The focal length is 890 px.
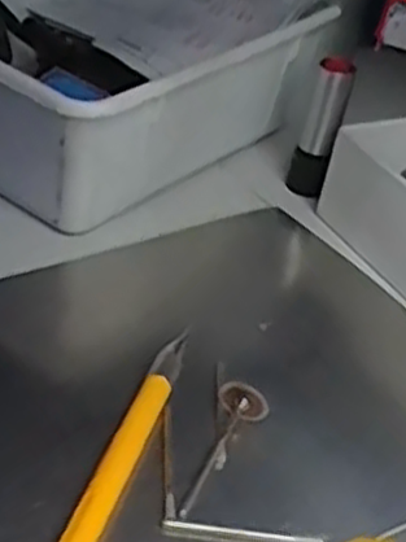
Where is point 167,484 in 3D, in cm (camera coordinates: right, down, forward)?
(-1.0, 6.1, 25.0)

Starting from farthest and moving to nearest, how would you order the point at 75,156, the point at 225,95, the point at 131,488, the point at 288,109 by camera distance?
the point at 288,109, the point at 225,95, the point at 75,156, the point at 131,488

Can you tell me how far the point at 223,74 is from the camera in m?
0.358

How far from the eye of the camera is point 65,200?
0.341 metres

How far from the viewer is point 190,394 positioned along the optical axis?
0.921 ft

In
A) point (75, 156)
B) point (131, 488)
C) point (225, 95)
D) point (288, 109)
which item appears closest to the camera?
point (131, 488)

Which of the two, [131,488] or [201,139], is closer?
[131,488]

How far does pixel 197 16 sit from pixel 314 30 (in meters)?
0.070

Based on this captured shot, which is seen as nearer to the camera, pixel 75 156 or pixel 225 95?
pixel 75 156

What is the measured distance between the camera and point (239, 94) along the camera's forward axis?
1.263 ft

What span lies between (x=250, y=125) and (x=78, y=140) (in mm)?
122

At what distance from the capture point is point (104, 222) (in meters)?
0.358

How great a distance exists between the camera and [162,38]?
1.412ft

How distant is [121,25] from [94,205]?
0.435 ft

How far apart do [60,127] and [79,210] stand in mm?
41

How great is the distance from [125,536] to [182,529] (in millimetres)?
16

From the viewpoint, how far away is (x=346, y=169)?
376 mm

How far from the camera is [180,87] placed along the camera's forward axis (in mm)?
337

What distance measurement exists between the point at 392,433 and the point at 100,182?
0.145 metres

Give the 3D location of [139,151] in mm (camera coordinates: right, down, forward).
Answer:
(-25, -46, 345)

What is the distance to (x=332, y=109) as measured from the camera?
1.265 ft

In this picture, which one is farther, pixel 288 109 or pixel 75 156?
pixel 288 109

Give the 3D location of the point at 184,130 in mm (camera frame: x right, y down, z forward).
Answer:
(-8, -57, 364)
